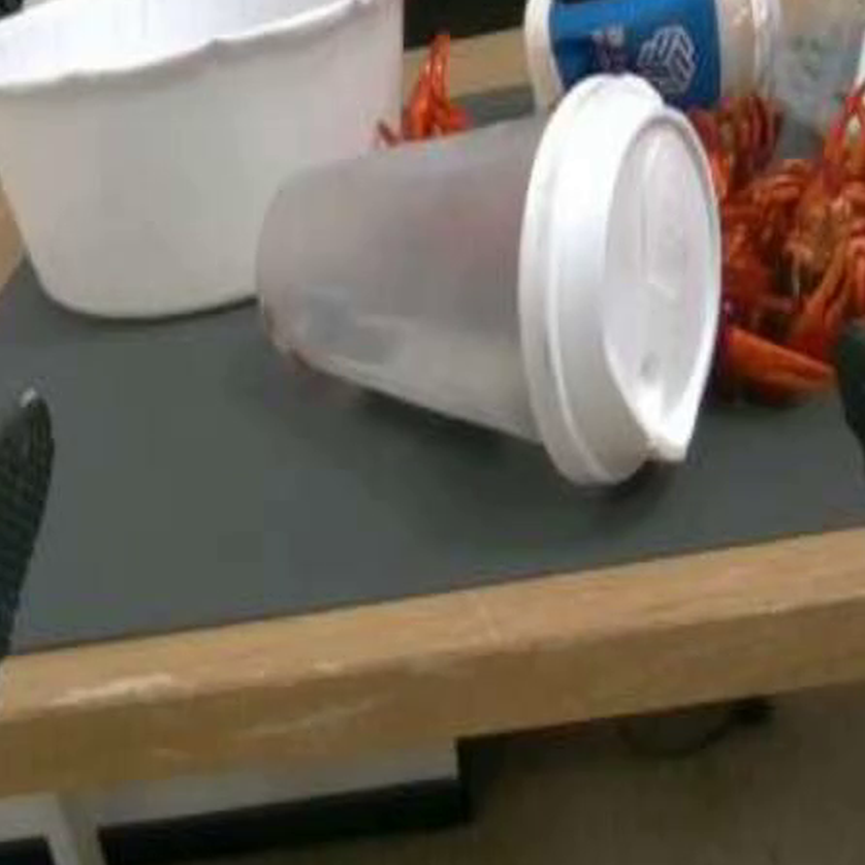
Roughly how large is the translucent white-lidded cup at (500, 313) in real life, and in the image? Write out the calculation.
Physical size: about 13.3 cm
Edges: (327, 370), (718, 243)
Apparent size = sqrt((718 - 327)^2 + (370 - 243)^2) = 411 px
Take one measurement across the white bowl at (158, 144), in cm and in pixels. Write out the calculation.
Physical size: about 18.4 cm
Edges: (2, 187), (400, 78)
Apparent size = sqrt((400 - 2)^2 + (187 - 78)^2) = 413 px
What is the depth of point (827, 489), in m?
0.268
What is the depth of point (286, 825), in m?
1.149
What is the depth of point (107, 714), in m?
0.257
